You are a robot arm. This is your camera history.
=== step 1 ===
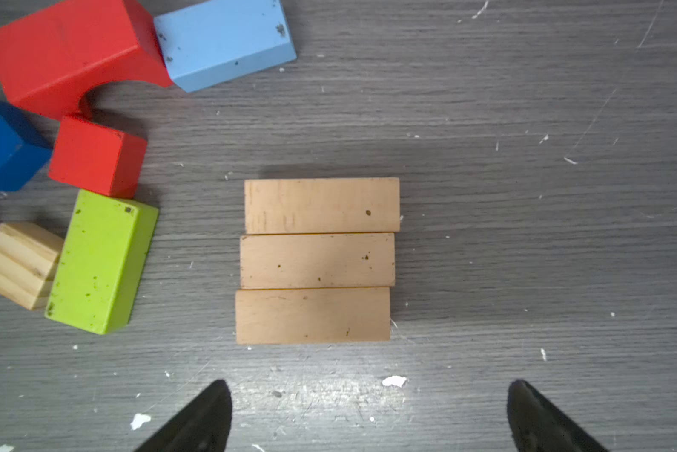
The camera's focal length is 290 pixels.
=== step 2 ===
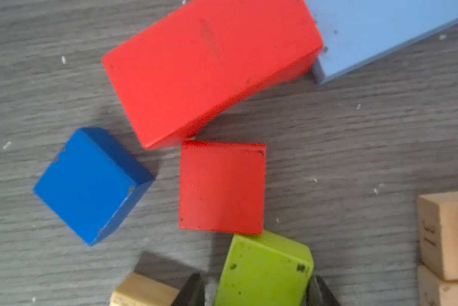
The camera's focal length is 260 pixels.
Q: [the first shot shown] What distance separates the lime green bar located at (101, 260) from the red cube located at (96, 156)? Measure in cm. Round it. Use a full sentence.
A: Going straight from the lime green bar located at (101, 260) to the red cube located at (96, 156) covers 5 cm.
